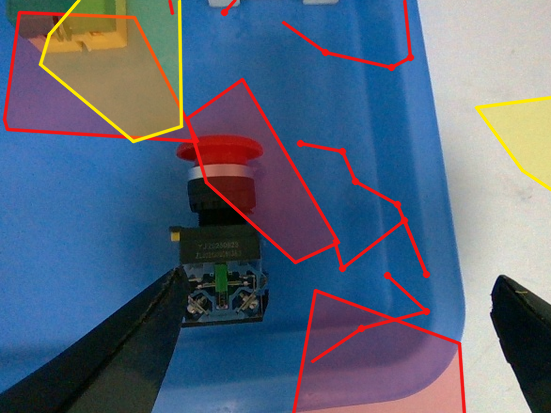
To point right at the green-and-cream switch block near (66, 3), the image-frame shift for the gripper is up.
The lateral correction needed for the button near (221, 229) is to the left.
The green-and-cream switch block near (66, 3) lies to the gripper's left.
